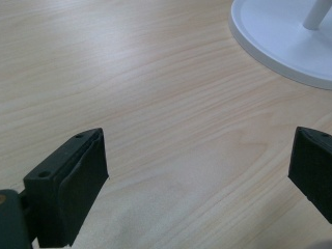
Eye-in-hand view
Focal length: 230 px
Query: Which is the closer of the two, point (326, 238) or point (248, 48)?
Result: point (326, 238)
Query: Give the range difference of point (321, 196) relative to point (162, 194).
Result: -7.6 cm
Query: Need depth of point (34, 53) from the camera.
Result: 22.6 cm
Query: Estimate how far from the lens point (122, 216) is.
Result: 14.5 cm
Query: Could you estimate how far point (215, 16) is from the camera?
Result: 29.2 cm
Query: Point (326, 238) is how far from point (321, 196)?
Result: 9.7 cm
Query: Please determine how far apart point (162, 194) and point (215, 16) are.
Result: 24.5 cm
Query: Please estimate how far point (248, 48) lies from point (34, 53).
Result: 22.5 cm
